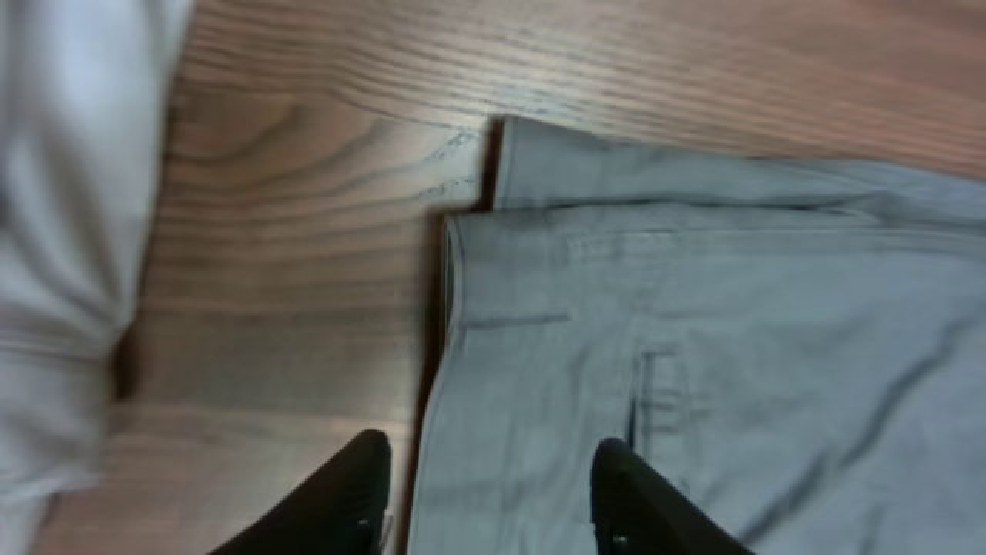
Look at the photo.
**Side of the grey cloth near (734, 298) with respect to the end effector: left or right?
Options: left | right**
right

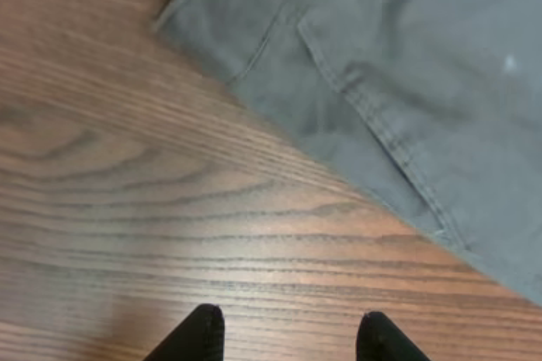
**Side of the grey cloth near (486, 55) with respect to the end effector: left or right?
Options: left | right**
right

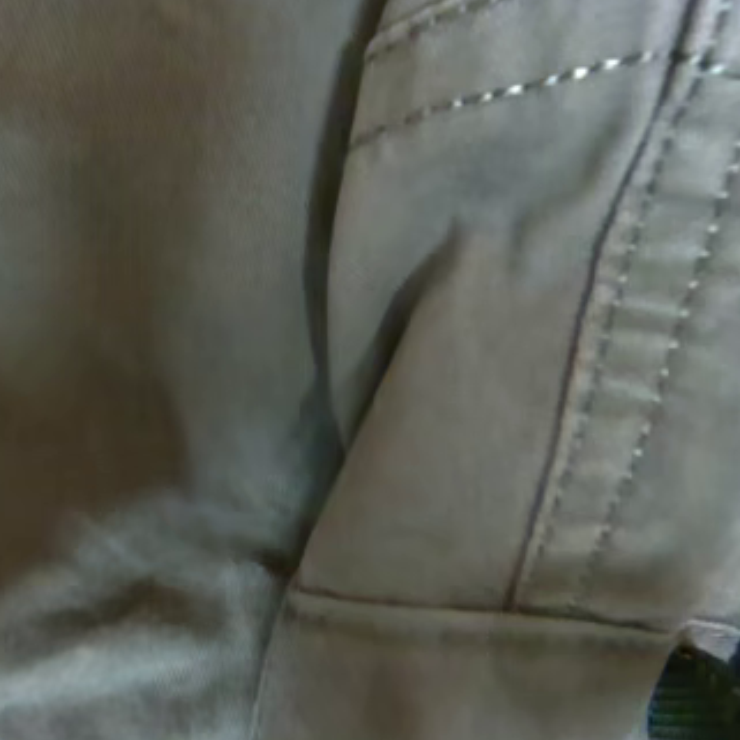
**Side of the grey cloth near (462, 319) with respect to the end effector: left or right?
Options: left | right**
right

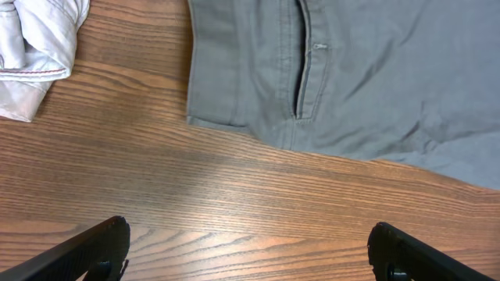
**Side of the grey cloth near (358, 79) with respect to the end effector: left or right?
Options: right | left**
right

